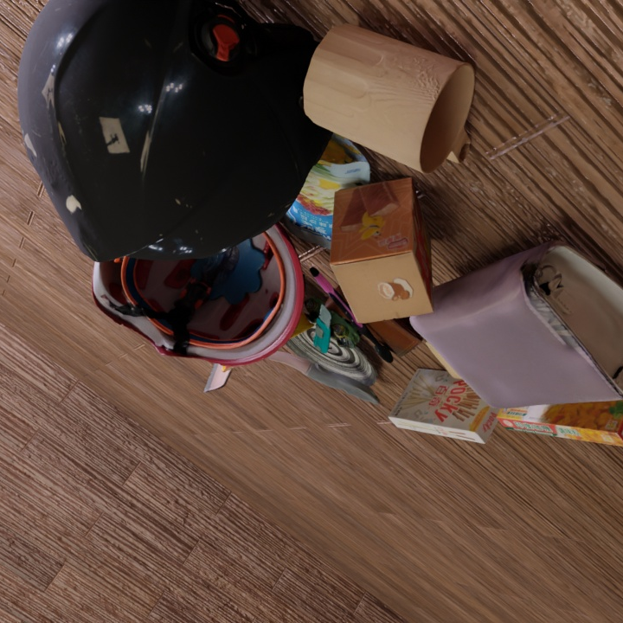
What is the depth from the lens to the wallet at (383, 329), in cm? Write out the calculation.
Edge pixels: (336, 287), (398, 358)
Actual span parallel to the image plane ≈ 11.7 cm
Apparent span = √((398 - 336)² + (358 - 287)²) = 94 px
Focal length ≈ 790 px
Depth = focal length × actual span / apparent span = 790 × 11.7 / 94 = 98.3 cm
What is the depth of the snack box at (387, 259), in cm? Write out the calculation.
Edge pixels: (381, 181), (381, 321)
Actual span parallel to the image plane ≈ 13.2 cm
Apparent span = 321 - 181 = 140 px
Depth = focal length × actual span / apparent span = 790 × 13.2 / 140 = 74.5 cm
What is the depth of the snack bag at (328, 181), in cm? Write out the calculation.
Edge pixels: (357, 147), (301, 239)
Actual span parallel to the image plane ≈ 11.1 cm
Apparent span = √((357 - 301)² + (239 - 147)²) = 108 px
Depth = focal length × actual span / apparent span = 790 × 11.1 / 108 = 81.2 cm
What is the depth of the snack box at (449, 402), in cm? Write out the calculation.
Edge pixels: (396, 403), (497, 423)
Actual span parallel to the image plane ≈ 13.1 cm
Apparent span = √((497 - 396)² + (423 - 403)²) = 103 px
Depth = focal length × actual span / apparent span = 790 × 13.1 / 103 = 100.5 cm
